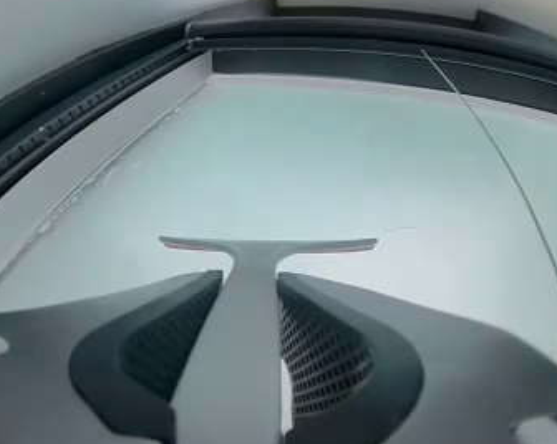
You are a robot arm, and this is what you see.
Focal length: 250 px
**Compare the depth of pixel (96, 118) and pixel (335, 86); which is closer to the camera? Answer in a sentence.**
Pretty sure it's pixel (96, 118).

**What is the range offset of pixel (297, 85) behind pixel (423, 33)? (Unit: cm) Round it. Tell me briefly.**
12 cm more distance.

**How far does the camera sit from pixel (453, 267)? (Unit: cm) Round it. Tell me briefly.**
19 cm from the camera.

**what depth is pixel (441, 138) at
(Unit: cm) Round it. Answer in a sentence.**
Pixel (441, 138) sits about 29 cm away.

